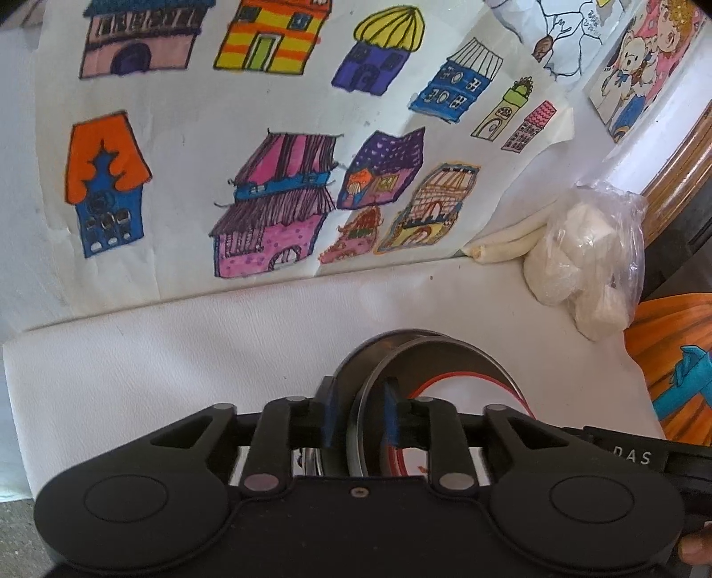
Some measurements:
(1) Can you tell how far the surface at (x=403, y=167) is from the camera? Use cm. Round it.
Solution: 21 cm.
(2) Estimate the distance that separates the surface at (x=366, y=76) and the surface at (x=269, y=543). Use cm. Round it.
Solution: 18 cm.
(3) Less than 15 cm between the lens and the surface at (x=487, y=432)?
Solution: Yes.
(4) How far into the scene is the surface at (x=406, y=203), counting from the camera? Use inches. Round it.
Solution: 10 in.
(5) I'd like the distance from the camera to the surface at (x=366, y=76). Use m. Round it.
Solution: 0.14 m.
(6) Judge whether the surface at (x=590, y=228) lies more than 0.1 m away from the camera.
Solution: Yes.
